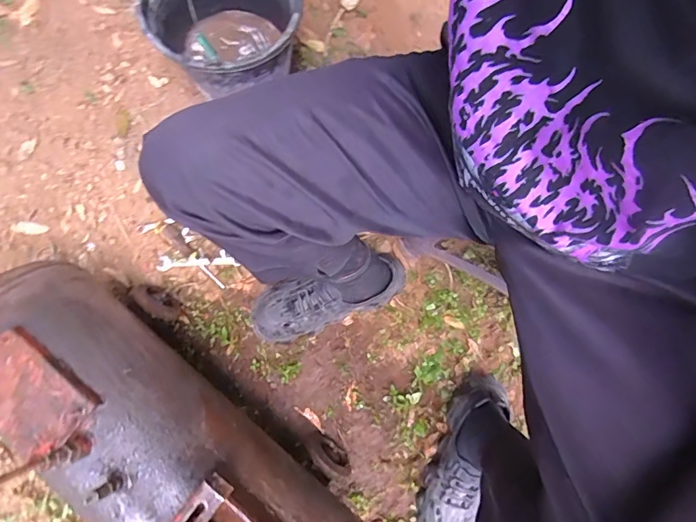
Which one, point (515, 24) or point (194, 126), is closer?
point (515, 24)

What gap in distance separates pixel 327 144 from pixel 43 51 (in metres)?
0.887

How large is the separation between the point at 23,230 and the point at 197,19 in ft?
1.812

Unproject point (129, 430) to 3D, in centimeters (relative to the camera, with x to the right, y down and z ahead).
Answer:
(-28.3, 22.0, 57.7)

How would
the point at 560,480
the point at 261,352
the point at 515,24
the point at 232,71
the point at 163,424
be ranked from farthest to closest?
the point at 261,352
the point at 232,71
the point at 163,424
the point at 560,480
the point at 515,24

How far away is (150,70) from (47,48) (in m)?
0.231

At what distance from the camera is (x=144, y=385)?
61.8 cm

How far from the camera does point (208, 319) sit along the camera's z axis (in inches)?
34.46

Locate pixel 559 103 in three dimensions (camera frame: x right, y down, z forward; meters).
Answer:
(0.137, -0.102, 0.288)

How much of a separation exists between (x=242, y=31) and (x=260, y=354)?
2.146 ft

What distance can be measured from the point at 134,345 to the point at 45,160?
542 millimetres

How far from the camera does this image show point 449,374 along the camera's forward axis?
0.847 meters

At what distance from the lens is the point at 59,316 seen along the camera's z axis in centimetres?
63.5

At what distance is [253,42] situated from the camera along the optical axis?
0.906 metres

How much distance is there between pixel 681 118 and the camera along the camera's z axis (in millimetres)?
221

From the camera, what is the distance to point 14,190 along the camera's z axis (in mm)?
919

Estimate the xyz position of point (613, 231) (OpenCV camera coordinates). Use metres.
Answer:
(0.174, -0.019, 0.291)

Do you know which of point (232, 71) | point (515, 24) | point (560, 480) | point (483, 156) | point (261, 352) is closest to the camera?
point (515, 24)

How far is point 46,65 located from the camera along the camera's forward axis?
0.952 meters

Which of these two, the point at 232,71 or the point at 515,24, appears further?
the point at 232,71

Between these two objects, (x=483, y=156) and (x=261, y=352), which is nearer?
(x=483, y=156)

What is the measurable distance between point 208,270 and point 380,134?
0.560 metres

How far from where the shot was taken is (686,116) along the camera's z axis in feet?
0.717
